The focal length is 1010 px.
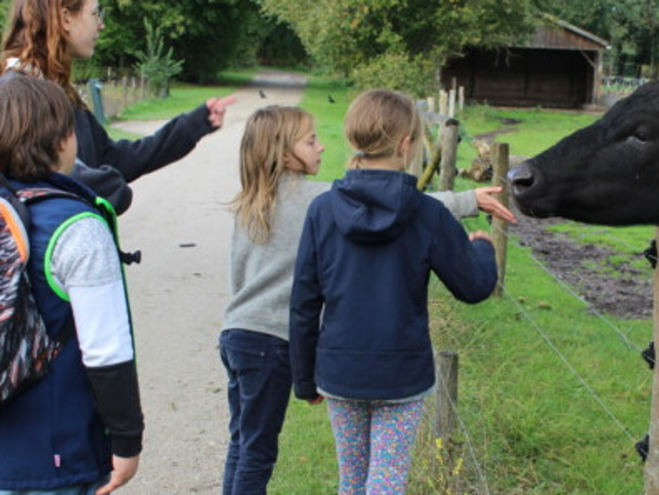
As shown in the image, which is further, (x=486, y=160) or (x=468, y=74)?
(x=468, y=74)

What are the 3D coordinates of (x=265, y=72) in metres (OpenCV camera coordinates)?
(-4.84, -13.40, 78.19)

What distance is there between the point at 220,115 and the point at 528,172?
4.17ft

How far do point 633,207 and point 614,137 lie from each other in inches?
11.1

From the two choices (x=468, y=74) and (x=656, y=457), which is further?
(x=468, y=74)

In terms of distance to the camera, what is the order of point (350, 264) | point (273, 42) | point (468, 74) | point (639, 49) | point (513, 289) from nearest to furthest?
point (350, 264) → point (513, 289) → point (468, 74) → point (639, 49) → point (273, 42)

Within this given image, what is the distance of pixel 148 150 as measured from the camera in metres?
4.01

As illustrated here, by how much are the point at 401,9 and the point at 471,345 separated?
28.6 metres

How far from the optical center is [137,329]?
7864 millimetres

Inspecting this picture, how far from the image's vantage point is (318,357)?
3.40 metres

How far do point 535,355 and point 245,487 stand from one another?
10.9 ft

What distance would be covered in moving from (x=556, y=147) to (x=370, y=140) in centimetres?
92

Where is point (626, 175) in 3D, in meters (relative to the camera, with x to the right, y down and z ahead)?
(1.13, -0.27, 3.74)

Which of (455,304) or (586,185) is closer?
(586,185)

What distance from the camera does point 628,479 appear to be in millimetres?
4611

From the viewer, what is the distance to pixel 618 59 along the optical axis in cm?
5739

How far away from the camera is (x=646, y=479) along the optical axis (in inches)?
161

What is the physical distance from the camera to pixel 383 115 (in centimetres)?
333

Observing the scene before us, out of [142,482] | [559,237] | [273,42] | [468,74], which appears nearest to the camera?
[142,482]

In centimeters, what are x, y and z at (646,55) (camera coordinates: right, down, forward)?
(1781, -1079, 5528)

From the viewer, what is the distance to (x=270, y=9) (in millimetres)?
40231

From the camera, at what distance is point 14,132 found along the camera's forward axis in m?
2.70

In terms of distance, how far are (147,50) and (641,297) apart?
145 feet
